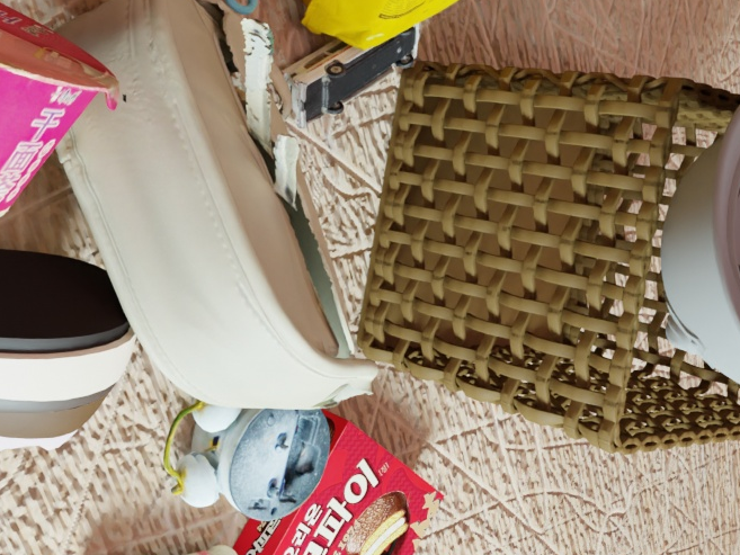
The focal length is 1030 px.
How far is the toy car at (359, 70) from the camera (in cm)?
68.7
